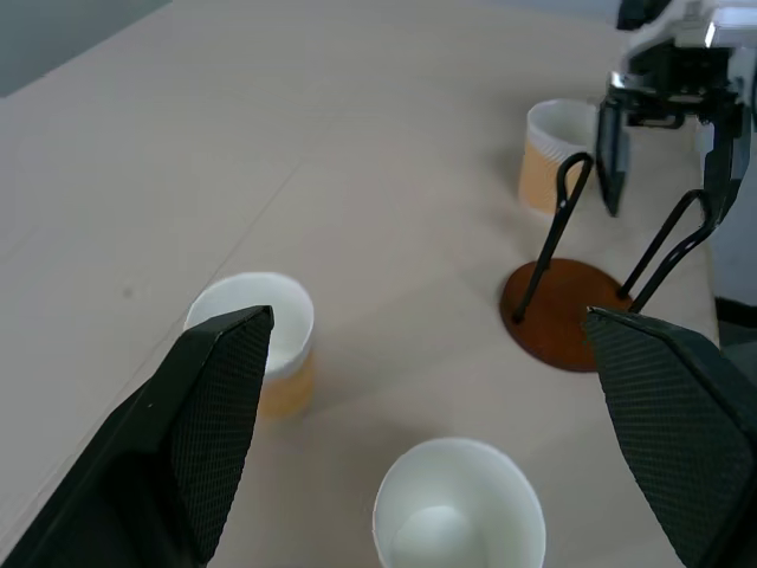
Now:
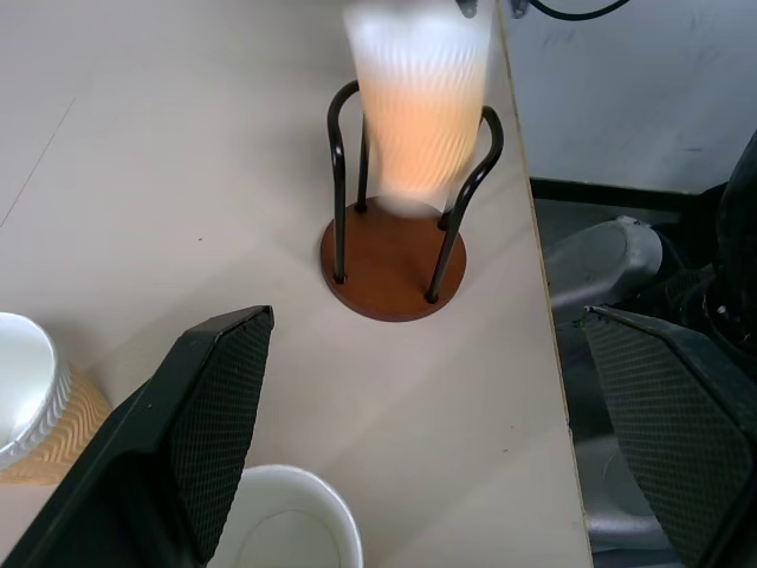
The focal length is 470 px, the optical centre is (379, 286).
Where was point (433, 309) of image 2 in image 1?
hidden
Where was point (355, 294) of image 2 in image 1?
[528, 336]
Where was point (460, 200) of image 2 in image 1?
[664, 265]
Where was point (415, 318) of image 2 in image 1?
[582, 371]
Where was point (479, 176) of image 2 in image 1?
[689, 246]
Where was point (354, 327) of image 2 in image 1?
[523, 365]
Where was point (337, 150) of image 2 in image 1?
[562, 203]
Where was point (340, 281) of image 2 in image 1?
[517, 321]
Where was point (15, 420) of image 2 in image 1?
hidden
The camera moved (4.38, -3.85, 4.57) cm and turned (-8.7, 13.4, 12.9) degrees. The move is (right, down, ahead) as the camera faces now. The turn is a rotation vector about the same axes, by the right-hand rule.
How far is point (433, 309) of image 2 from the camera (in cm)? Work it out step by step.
Match in image 1: hidden, so can't triangulate
Depth ≈ 31.7 cm
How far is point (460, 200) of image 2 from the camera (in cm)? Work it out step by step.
Match in image 1: (664, 265)
Lens distortion: small
With the camera's turn undone = (664, 265) rotated by (8.7, -13.4, -12.9) degrees = (518, 151)
Disparity in x = 518 − 460 = 58 px
Pixels from centre = 518 − 379 = 139 px
Depth = (focal length × move right − pixels from centre × move ahead) ÷ disparity = (470 × 4.38 − 139 × 4.57) ÷ 58 = (2058.6 − 635.23) ÷ 58 = 1423.37 ÷ 58 = 24.5 cm
